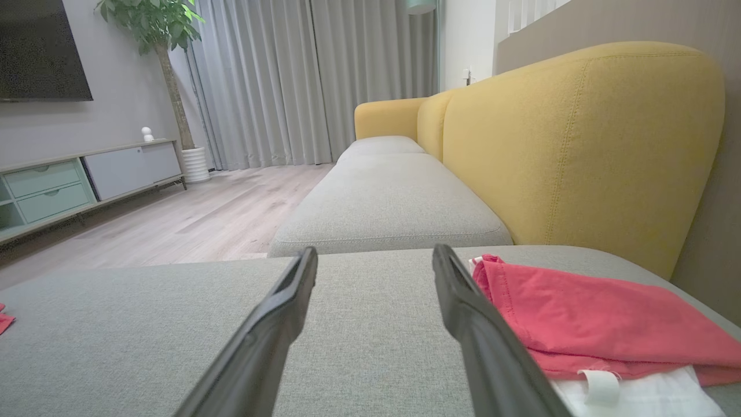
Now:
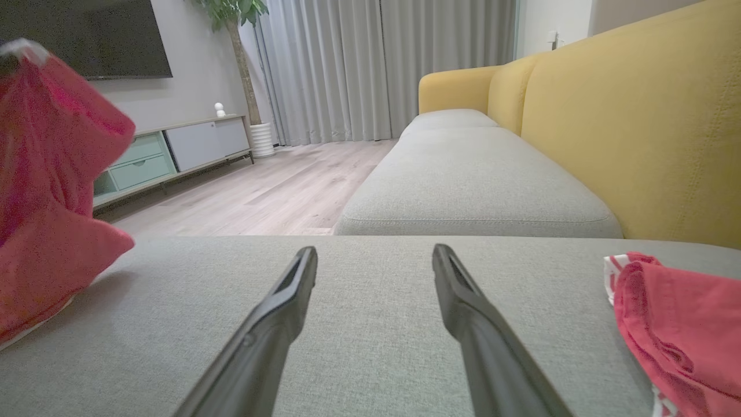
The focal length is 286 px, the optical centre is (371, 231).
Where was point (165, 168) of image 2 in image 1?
[83, 198]
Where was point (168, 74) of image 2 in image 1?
[87, 97]
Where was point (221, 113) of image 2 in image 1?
[149, 138]
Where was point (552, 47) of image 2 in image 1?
[466, 83]
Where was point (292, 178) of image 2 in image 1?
[229, 203]
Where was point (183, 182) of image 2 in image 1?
[105, 211]
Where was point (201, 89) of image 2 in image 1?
[126, 113]
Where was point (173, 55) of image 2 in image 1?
[94, 77]
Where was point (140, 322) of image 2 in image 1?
[62, 352]
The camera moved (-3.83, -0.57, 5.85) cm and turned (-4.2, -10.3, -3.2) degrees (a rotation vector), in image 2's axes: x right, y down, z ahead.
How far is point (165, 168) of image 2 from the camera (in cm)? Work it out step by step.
Same point in image 1: (83, 198)
Lens distortion: too large to triangulate
Estimated depth ≈ 202.1 cm
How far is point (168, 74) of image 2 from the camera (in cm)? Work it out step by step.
Same point in image 1: (87, 97)
Lens distortion: too large to triangulate
Estimated depth ≈ 223.5 cm
